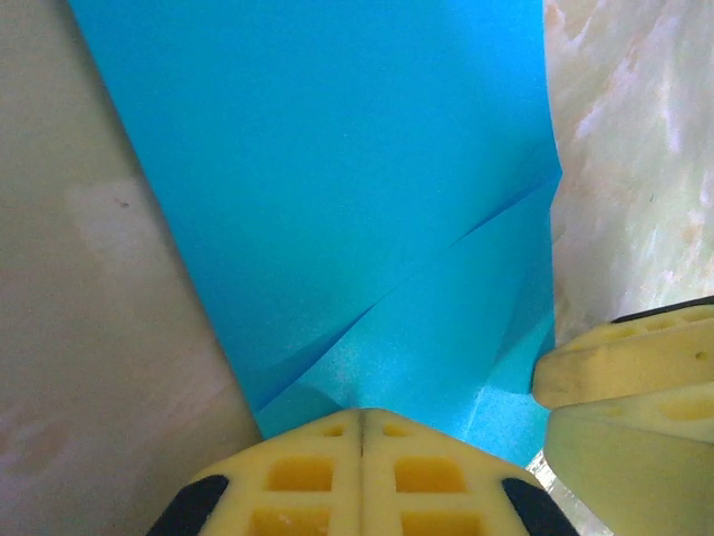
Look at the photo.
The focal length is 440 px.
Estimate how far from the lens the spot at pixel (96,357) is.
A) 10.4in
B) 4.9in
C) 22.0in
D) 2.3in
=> D
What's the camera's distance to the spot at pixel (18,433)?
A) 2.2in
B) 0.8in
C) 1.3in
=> A
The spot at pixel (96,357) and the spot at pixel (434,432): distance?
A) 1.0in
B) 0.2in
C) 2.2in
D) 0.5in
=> C
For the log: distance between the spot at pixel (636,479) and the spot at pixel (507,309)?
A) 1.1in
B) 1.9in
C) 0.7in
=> B
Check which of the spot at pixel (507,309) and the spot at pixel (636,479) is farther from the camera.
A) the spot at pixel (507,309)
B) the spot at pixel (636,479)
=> A
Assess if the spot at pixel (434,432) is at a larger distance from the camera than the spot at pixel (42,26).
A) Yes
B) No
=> A
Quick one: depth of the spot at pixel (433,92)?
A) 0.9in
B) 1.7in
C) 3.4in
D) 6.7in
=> C
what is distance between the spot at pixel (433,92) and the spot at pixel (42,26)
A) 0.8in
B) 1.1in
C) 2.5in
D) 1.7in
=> C
